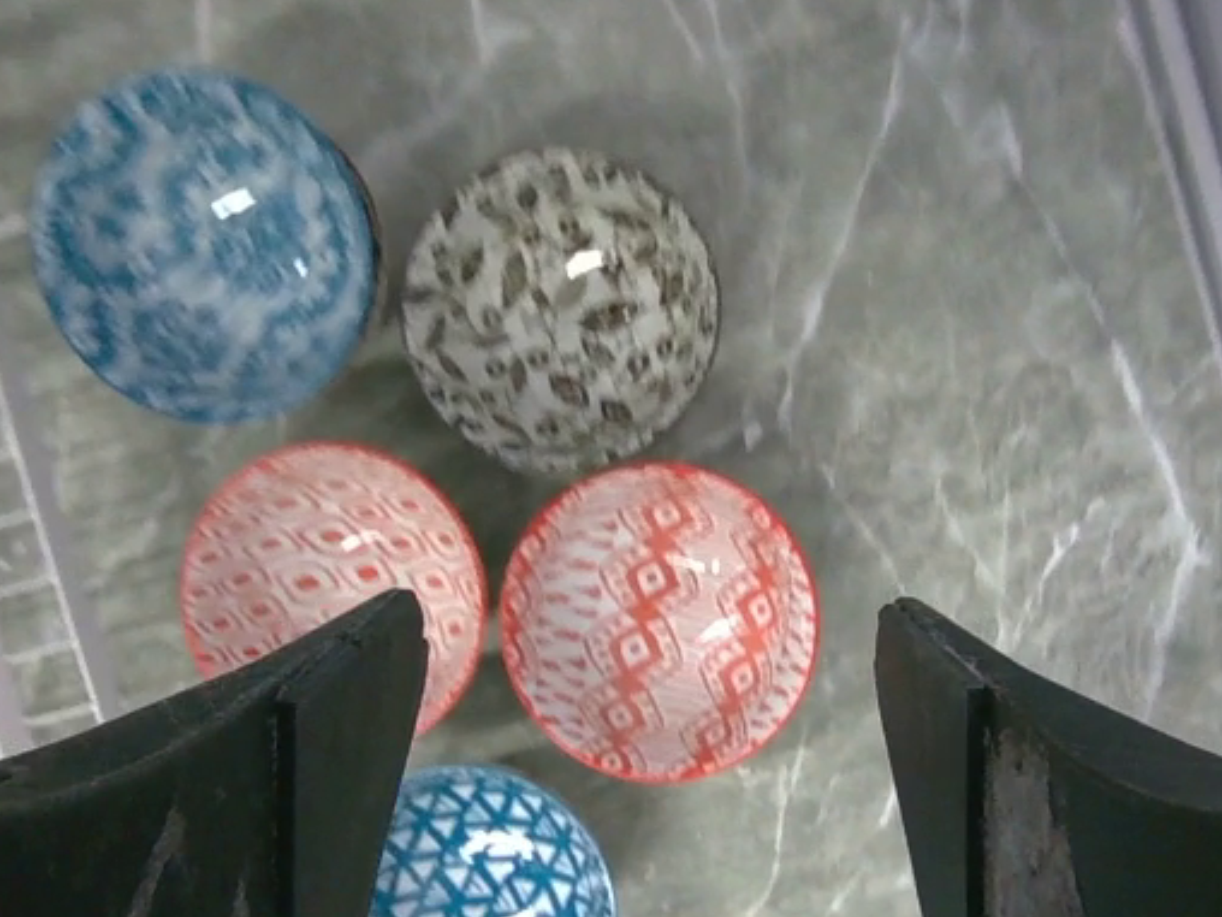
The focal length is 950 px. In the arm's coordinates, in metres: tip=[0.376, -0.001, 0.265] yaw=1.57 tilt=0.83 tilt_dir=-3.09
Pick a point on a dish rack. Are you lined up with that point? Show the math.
Dish rack: at (6, 670)
Where the gripper would land if it went straight down: (706, 519)
Error right in the picture ≈ -0.233 m
Error up in the picture ≈ -0.050 m
Picture right, in the arm's axes = (cos(yaw), sin(yaw)) = (cos(1.57), sin(1.57)) = (0.001, 1.000)
Picture up, in the arm's axes = (-sin(yaw), cos(yaw)) = (-1.000, 0.001)
Move = error right · picture right + error up · picture up = -0.233 · (0.001, 1.000) + (-0.050) · (-1.000, 0.001) = (0.050, -0.233) m
Target = tip + move = (0.376, -0.001) + (0.050, -0.233) = (0.426, -0.234) m
Length of the move = √(0.050² + (-0.233)²) = 0.238 m
Lined up (within 0.02 m)? 0.238 ≥ 0.02, so no
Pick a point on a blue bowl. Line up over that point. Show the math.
Blue bowl: at (203, 241)
Where the gripper would land if it went straight down: (706, 519)
Error right in the picture ≈ -0.197 m
Error up in the picture ≈ 0.106 m
Picture right, in the arm's axes = (cos(yaw), sin(yaw)) = (cos(1.57), sin(1.57)) = (0.001, 1.000)
Picture up, in the arm's axes = (-sin(yaw), cos(yaw)) = (-1.000, 0.001)
Move = error right · picture right + error up · picture up = -0.197 · (0.001, 1.000) + 0.106 · (-1.000, 0.001) = (-0.106, -0.197) m
Target = tip + move = (0.376, -0.001) + (-0.106, -0.197) = (0.270, -0.198) m
Length of the move = √((-0.106)² + (-0.197)²) = 0.224 m
Already lined up (within 0.02 m)? 0.224 ≥ 0.02, so no
